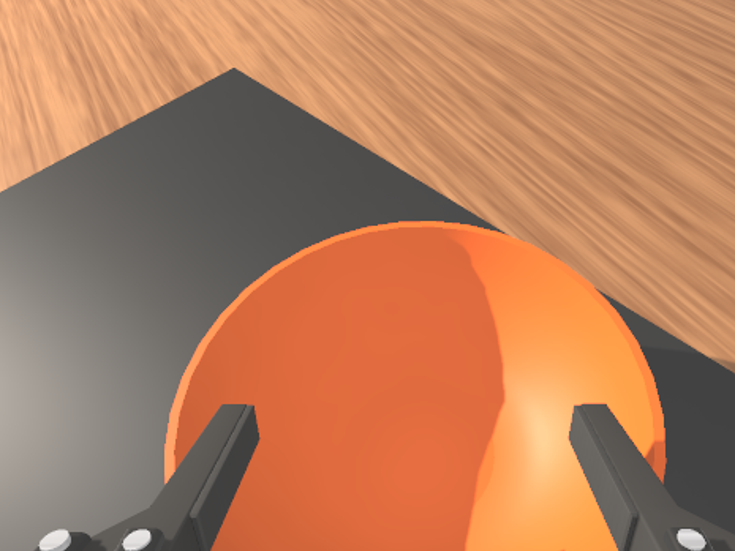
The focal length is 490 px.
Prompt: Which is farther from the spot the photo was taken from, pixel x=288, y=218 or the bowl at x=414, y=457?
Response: pixel x=288, y=218

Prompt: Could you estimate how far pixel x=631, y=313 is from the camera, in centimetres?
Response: About 21.3 centimetres.

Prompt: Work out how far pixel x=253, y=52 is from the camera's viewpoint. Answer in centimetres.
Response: Approximately 41.3 centimetres.

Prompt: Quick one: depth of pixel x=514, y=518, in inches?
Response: About 6.3 inches.

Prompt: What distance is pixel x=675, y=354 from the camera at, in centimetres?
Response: Maybe 19.7 centimetres.

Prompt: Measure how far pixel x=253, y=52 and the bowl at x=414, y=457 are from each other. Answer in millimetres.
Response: It's about 350 millimetres.

